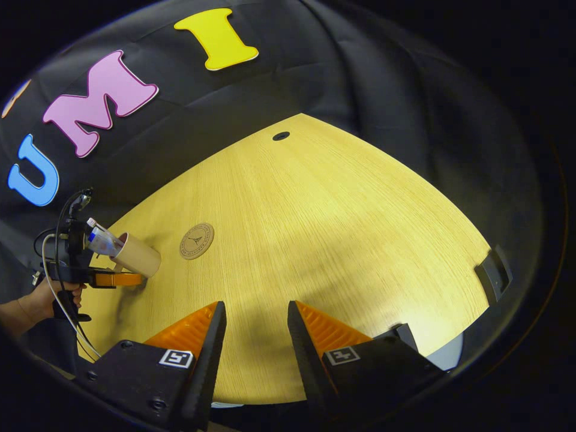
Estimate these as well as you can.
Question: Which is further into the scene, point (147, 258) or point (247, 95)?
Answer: point (247, 95)

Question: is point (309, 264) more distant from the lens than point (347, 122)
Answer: no

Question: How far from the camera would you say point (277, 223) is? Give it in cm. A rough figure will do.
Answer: 32 cm

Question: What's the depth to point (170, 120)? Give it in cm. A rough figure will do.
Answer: 44 cm

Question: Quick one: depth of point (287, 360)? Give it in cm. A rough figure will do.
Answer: 17 cm

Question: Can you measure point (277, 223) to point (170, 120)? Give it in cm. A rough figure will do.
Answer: 49 cm

